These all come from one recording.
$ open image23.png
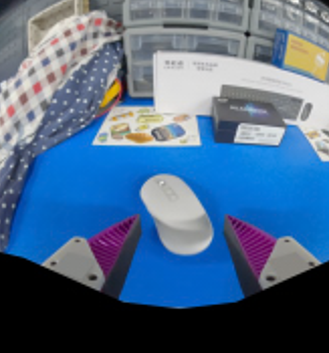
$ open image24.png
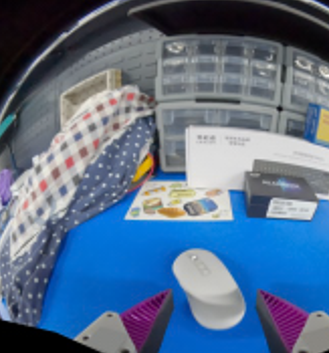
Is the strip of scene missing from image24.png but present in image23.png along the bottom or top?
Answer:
Bottom
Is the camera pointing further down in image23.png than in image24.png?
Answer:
Yes
